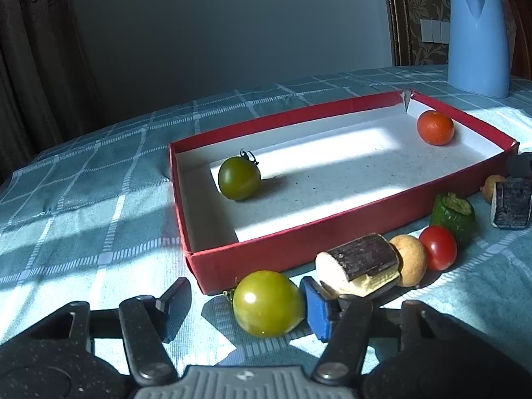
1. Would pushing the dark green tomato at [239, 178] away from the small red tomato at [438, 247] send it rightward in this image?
no
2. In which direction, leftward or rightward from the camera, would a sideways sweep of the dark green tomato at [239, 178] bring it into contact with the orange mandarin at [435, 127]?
rightward
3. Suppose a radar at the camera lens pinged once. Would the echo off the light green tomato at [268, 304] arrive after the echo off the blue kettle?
no
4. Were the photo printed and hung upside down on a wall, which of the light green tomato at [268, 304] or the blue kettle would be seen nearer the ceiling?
the light green tomato
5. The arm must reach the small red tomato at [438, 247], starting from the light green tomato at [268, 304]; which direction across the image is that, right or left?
right
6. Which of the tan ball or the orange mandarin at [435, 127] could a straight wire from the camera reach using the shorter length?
the tan ball
